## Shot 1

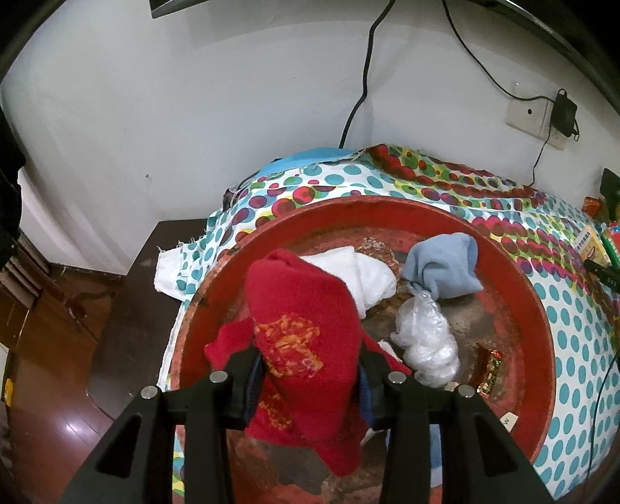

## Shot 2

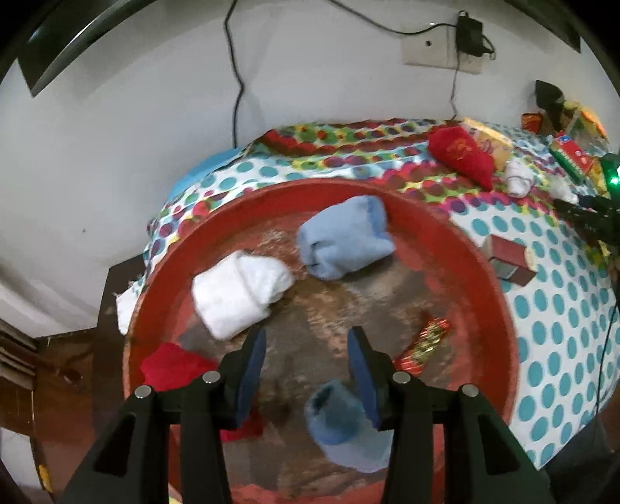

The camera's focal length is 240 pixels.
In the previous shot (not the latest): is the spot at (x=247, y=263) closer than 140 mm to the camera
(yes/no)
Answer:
No
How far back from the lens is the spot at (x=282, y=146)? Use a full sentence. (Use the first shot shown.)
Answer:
From where the picture was taken, the spot at (x=282, y=146) is about 373 mm away.
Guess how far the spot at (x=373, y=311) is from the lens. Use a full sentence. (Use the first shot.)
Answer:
In camera coordinates, the spot at (x=373, y=311) has a depth of 202 mm.
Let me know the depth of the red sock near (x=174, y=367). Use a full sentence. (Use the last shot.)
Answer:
Measured from the camera, the red sock near (x=174, y=367) is 148 mm away.
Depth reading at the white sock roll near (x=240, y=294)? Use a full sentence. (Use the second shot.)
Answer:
Relative to the camera, the white sock roll near (x=240, y=294) sits at a depth of 176 mm.
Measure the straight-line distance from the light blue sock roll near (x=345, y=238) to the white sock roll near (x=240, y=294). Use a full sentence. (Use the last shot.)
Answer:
Measured in 3D, the distance from the light blue sock roll near (x=345, y=238) to the white sock roll near (x=240, y=294) is 89 mm.
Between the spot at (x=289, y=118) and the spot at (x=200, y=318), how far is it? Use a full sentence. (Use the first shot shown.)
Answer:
As the crow flies, the spot at (x=200, y=318) to the spot at (x=289, y=118) is 326 mm.
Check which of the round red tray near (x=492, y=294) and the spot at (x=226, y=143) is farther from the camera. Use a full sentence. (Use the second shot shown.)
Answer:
Between the round red tray near (x=492, y=294) and the spot at (x=226, y=143), the one lying at greater depth is the spot at (x=226, y=143).
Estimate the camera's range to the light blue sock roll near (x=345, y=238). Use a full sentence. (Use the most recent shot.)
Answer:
Looking through the camera, the light blue sock roll near (x=345, y=238) is about 174 mm away.
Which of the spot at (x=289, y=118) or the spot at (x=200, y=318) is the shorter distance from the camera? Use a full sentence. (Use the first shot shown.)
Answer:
The spot at (x=289, y=118) and the spot at (x=200, y=318) differ in depth, and the closer of them is the spot at (x=200, y=318).
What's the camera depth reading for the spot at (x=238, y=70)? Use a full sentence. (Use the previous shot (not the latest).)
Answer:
The depth of the spot at (x=238, y=70) is 264 mm.
